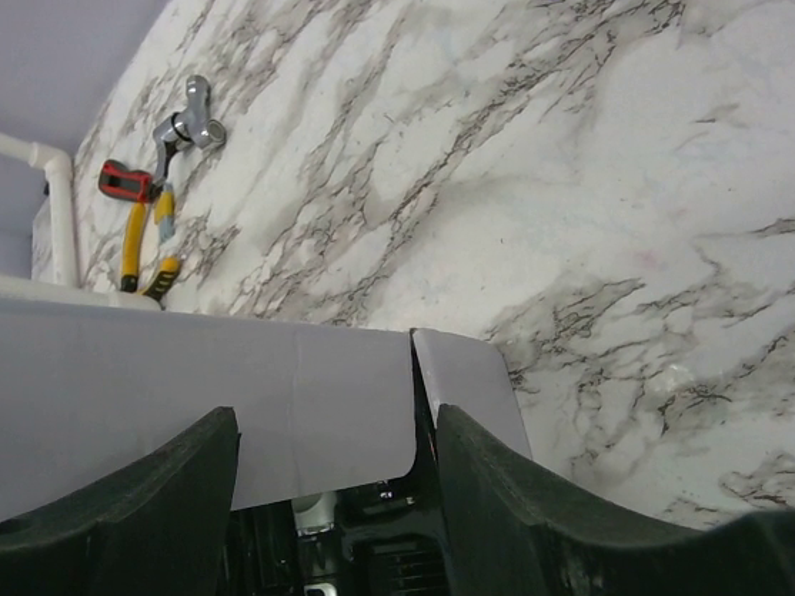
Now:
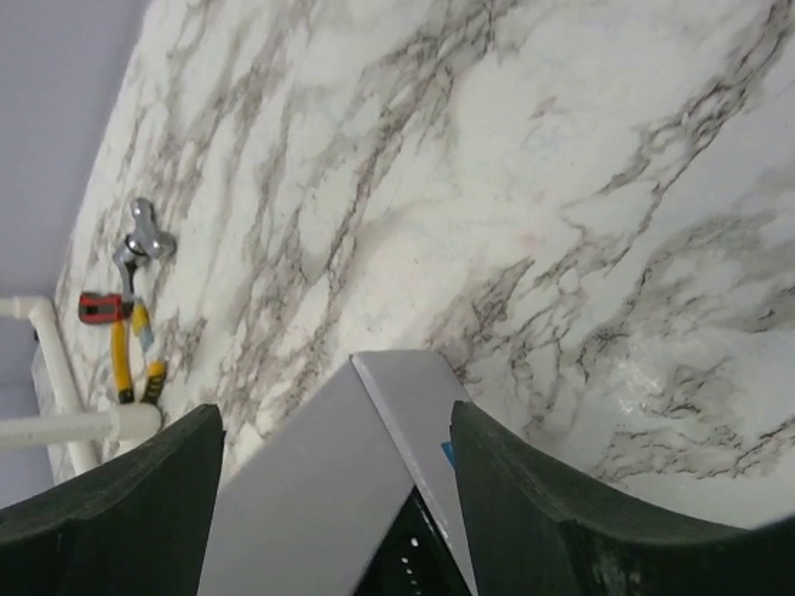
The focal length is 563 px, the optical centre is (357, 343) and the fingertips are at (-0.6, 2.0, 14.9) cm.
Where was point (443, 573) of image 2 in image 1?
[447, 590]
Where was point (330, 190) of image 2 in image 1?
[422, 132]
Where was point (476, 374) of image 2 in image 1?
[533, 384]
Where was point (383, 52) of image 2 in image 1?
out of view
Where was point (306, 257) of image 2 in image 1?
[372, 197]
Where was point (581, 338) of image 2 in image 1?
[673, 386]
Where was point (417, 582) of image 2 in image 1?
[406, 586]
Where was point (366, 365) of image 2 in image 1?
[427, 345]
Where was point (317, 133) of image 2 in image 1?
[426, 63]
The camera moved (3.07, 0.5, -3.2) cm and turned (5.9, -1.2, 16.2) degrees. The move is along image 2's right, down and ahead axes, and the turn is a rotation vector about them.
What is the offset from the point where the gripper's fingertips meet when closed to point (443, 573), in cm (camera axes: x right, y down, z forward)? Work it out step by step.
Match in image 1: (447, 590)
Lens distortion: small
Corrected for the turn = (447, 590) rotated by (-5.9, 1.2, -16.2) degrees = (541, 624)
Shift in x = 541 − 443 = 98 px
Pixels from centre = 541 − 357 = 184 px
Depth = (focal length × move right − pixels from centre × move ahead) / shift = (563 × 3.07 − 184 × (-3.2)) / 98 = (1728.41 − (-588.8)) / 98 = 2317.21 / 98 = 23.6 cm
Right of the camera = (x − centre x) × depth / focal length = (443 − 357) × 23.6 / 563 = 3.6 cm
Down from the camera = (y − centre y) × depth / focal length = (573 − 343) × 23.6 / 563 = 9.6 cm
Offset = (right, down, depth) − fingertips = (3.6, 9.6, 23.6) − (-0.6, 2.0, 14.9) = (4.2, 7.6, 8.7) cm
Between the fingers? no
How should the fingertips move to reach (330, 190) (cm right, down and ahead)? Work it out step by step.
Match in image 1: (422, 132)
Lens distortion: small
Corrected for the turn = (422, 132) rotated by (-5.9, 1.2, -16.2) degrees = (380, 184)
Shift in x = 380 − 330 = 50 px
Pixels from centre = 380 − 357 = 23 px
Depth = (focal length × move right − pixels from centre × move ahead) / shift = (563 × 3.07 − 23 × (-3.2)) / 50 = (1728.41 − (-73.6)) / 50 = 1802.01 / 50 = 36.0 cm
Right of the camera = (x − centre x) × depth / focal length = (330 − 357) × 36.0 / 563 = -1.7 cm
Down from the camera = (y − centre y) × depth / focal length = (190 − 343) × 36.0 / 563 = -9.8 cm
Offset = (right, down, depth) − fingertips = (-1.7, -9.8, 36.0) − (-0.6, 2.0, 14.9) = (-1.1, -11.8, 21.1) cm
Between the fingers? no
